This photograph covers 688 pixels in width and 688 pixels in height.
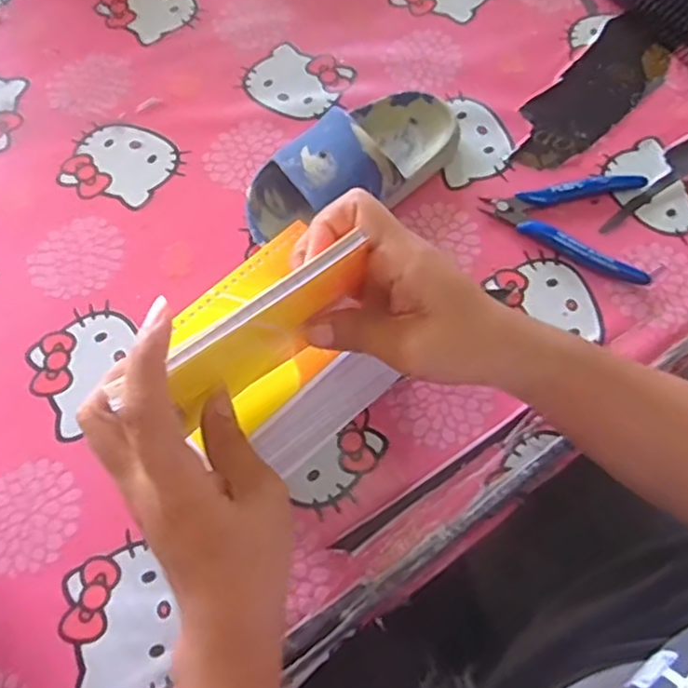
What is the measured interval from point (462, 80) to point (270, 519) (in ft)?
1.313

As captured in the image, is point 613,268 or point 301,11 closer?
point 613,268

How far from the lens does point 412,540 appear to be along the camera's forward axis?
0.410 meters

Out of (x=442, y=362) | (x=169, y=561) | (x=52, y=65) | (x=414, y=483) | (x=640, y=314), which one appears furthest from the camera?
(x=52, y=65)

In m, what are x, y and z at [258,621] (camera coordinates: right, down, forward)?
(-0.035, 0.111, 0.286)

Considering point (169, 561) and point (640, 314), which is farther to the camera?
point (640, 314)

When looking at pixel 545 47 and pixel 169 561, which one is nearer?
pixel 169 561

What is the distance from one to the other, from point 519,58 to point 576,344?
1.047 feet

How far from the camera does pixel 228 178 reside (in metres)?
0.501

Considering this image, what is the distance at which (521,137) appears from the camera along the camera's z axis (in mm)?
513

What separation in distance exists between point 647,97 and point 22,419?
20.68 inches

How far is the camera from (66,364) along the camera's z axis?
447 millimetres

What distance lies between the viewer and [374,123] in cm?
49.9

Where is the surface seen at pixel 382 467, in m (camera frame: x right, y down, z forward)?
(0.023, 0.075, 0.424)

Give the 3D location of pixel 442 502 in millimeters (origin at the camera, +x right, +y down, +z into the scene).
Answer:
(59, 94, 418)

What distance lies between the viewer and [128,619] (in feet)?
1.297

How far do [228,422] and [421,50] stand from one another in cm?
38.4

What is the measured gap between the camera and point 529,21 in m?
0.564

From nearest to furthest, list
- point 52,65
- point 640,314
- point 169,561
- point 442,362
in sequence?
point 169,561
point 442,362
point 640,314
point 52,65

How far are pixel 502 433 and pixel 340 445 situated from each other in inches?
3.93

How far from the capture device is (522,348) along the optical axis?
32.4 cm

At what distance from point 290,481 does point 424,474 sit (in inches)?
3.24

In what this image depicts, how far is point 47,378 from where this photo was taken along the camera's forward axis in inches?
17.43
